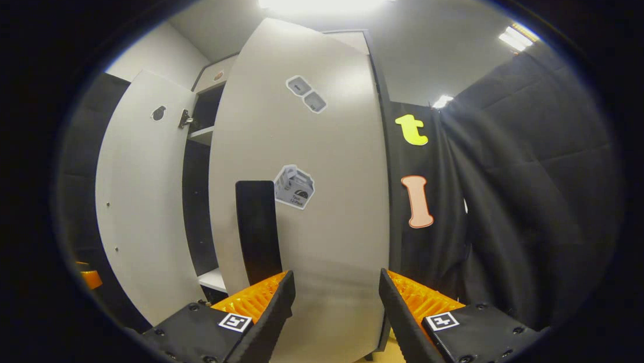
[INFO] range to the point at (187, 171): 42 centimeters
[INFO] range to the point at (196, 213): 45 centimeters
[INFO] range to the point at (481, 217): 63 centimeters
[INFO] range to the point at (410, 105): 109 centimeters
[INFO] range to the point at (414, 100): 109 centimeters
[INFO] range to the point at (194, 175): 45 centimeters
